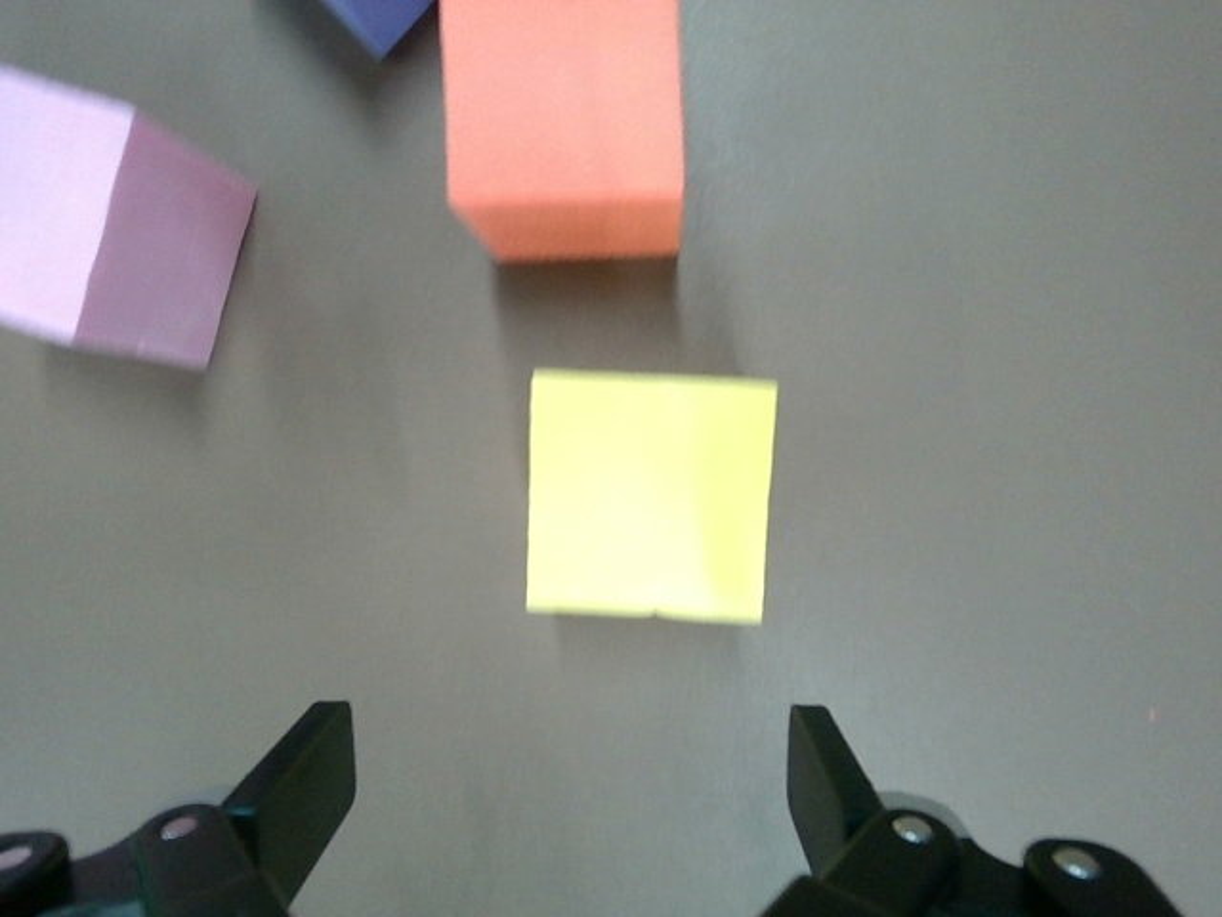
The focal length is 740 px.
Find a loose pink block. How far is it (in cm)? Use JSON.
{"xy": [115, 218], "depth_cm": 19.4}
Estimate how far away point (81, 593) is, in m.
0.261
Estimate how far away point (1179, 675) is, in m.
0.245
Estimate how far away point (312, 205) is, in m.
0.249
